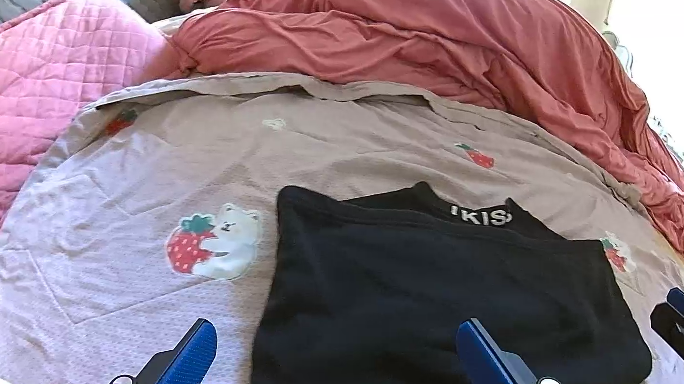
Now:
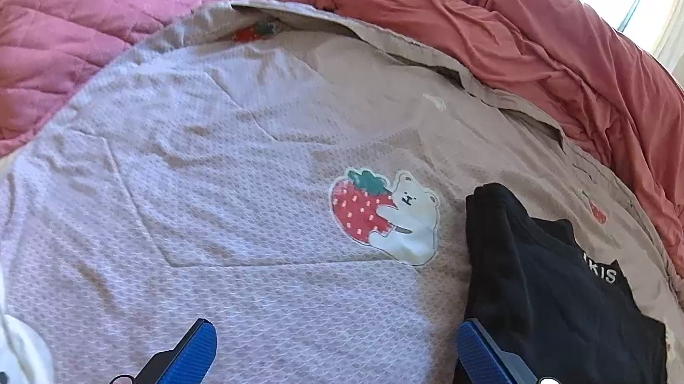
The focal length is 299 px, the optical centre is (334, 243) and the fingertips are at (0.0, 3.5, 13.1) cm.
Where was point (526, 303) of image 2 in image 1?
[317, 286]
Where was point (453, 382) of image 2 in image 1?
[252, 366]
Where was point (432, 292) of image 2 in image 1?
[246, 296]
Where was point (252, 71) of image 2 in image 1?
[117, 161]
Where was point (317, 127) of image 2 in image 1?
[160, 193]
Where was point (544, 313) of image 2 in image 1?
[348, 289]
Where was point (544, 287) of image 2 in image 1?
[348, 265]
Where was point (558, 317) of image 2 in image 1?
[371, 288]
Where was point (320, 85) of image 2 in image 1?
[166, 153]
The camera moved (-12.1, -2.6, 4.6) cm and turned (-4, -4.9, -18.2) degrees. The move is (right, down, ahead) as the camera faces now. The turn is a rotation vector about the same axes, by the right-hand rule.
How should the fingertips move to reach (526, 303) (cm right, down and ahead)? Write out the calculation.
Match in image 1: (317, 286)
Lens distortion: too large to triangulate
Depth by eye ≈ 15.9 cm
Right of the camera ≈ 12.2 cm
Down from the camera ≈ 3.8 cm
From the fingertips = (right, down, depth) - fingertips = (12.2, 3.8, 15.9) - (0.0, 3.5, 13.1) = (12.2, 0.3, 2.8) cm
Would the fingertips close on that exact spot? no
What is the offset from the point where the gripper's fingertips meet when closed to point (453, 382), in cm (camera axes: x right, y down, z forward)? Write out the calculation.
Match in image 1: (252, 366)
Lens distortion: too large to triangulate
Depth by eye ≈ 14.1 cm
Right of the camera ≈ 6.5 cm
Down from the camera ≈ 7.6 cm
From the fingertips = (right, down, depth) - fingertips = (6.5, 7.6, 14.1) - (0.0, 3.5, 13.1) = (6.5, 4.1, 1.0) cm
Would the fingertips close on that exact spot? no
